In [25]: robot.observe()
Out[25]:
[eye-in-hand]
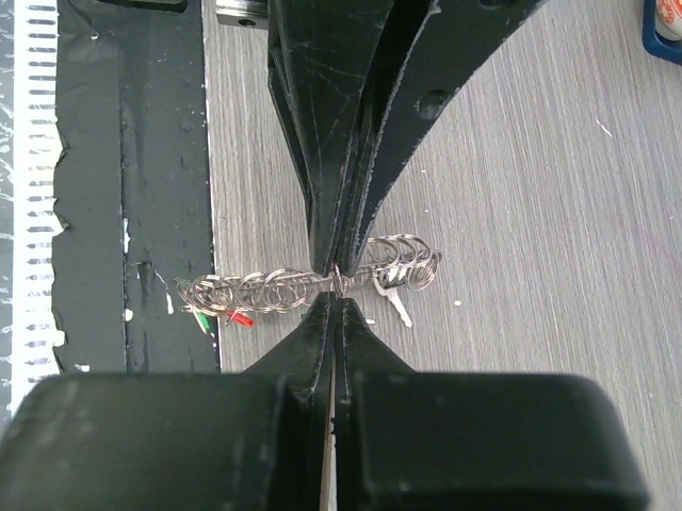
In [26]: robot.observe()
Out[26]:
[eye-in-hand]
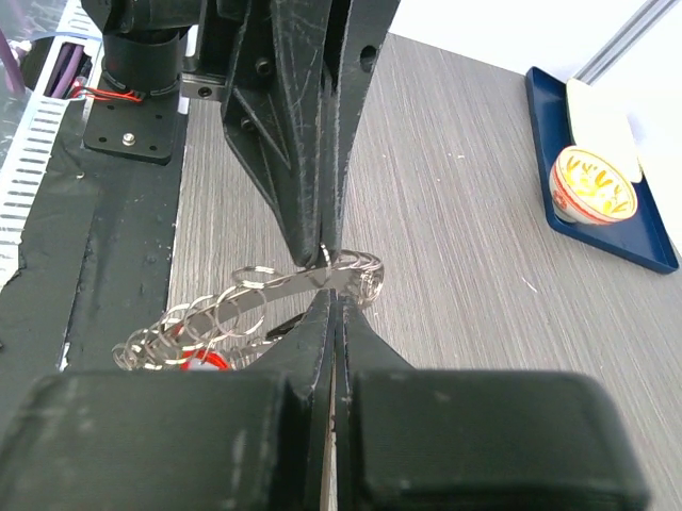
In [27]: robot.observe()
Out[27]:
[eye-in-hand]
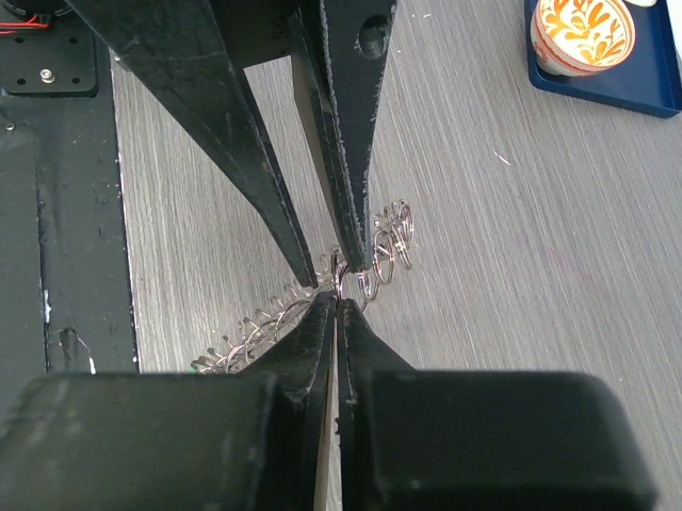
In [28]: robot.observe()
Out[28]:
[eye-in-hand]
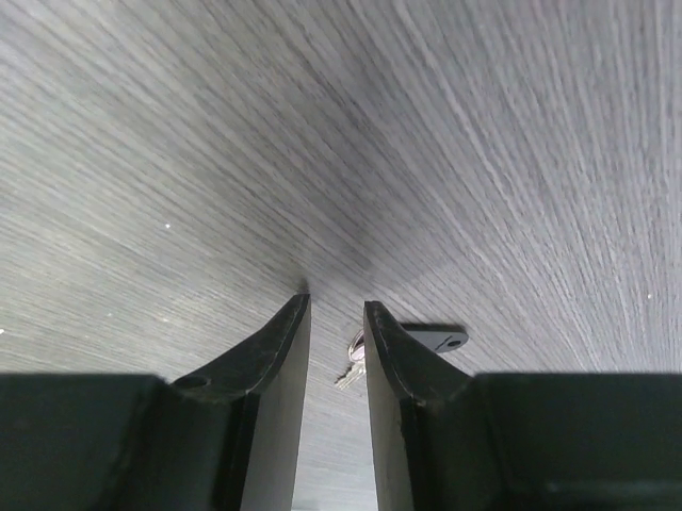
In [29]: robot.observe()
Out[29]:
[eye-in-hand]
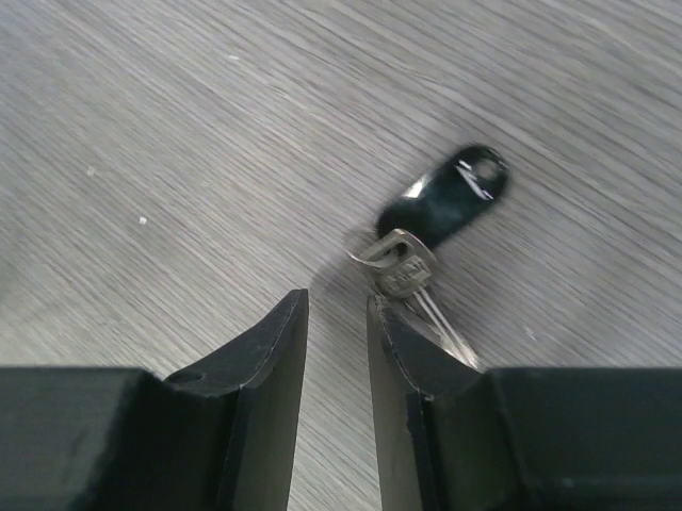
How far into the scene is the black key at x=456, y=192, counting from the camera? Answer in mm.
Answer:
137 millimeters
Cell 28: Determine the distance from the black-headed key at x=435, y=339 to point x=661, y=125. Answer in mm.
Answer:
116 millimeters
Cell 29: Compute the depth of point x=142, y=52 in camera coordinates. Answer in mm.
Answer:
168 millimeters
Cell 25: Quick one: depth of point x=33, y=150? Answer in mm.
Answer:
285 millimeters
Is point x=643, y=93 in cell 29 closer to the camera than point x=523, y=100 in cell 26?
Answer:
yes
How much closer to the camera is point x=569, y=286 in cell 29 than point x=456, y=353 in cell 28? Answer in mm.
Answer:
82 millimeters
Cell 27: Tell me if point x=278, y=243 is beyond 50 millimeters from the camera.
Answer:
yes
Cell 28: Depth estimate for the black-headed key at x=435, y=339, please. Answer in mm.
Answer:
190 millimeters
